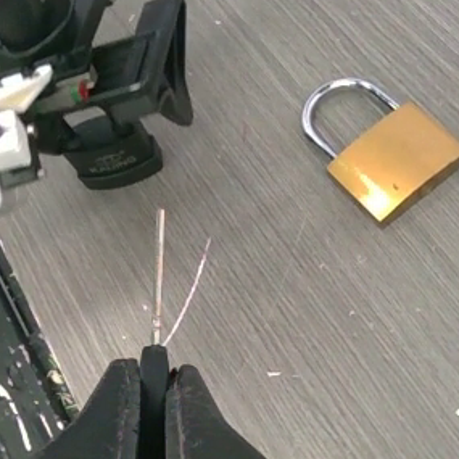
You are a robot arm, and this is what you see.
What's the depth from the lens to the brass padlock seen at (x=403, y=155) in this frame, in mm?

Roughly 412 mm from the viewpoint.

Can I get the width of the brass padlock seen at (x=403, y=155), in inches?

Approximately 2.6 in.

